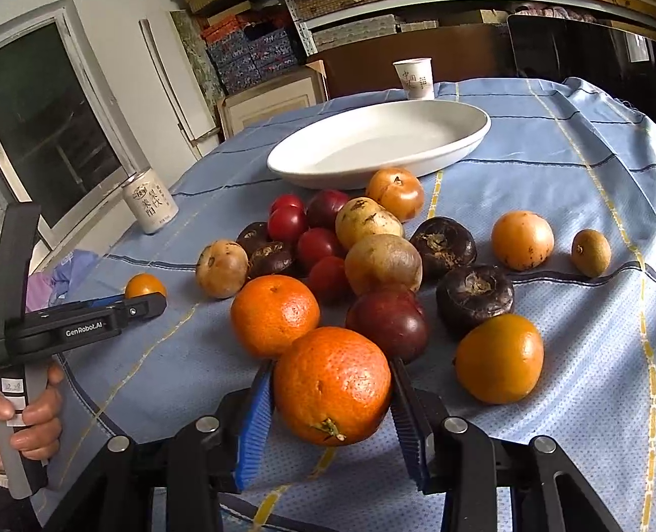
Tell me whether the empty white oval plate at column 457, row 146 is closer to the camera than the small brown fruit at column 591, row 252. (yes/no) no
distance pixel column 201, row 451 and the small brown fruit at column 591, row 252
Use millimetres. ~201 mm
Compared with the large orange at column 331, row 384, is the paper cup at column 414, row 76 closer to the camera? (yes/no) no
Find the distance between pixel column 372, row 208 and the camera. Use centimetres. ~18.5 cm
